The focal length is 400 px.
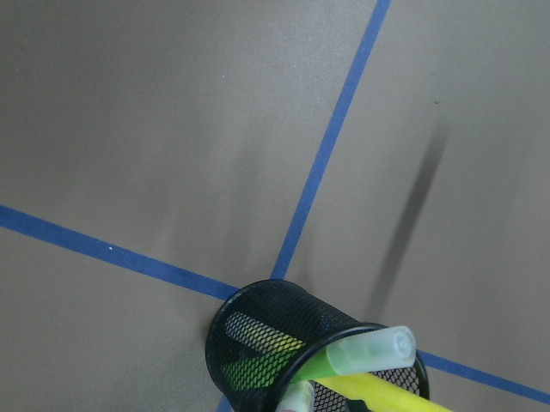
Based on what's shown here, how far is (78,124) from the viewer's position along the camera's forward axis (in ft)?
0.684

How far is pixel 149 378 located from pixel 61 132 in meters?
0.146

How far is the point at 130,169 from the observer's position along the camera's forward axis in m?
0.220

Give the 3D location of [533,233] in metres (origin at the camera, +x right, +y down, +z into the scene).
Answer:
(0.237, 0.024, 0.365)

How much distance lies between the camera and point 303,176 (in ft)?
0.864

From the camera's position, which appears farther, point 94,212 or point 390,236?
point 390,236

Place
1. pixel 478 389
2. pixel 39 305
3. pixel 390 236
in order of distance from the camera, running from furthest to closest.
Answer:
pixel 478 389 > pixel 390 236 > pixel 39 305

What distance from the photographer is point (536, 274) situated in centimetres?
37.2

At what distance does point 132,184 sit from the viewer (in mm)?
221

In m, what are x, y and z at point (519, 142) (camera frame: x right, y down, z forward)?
(0.213, -0.057, 0.347)

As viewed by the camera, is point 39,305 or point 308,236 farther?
point 308,236

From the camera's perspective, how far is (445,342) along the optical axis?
330mm

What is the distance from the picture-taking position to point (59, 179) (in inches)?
8.15

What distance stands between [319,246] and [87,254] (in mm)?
143

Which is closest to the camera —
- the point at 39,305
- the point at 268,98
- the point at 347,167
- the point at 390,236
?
the point at 39,305

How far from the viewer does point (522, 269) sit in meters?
0.362

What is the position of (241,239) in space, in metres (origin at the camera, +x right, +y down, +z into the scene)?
(-0.021, 0.020, 0.250)

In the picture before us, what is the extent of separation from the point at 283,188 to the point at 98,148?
0.364 feet

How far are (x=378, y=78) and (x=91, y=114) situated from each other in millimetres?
189

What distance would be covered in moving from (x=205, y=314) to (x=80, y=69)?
15.4cm

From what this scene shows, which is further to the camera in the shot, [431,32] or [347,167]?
[431,32]

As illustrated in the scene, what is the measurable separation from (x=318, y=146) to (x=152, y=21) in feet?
0.405

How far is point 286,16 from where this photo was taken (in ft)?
0.820
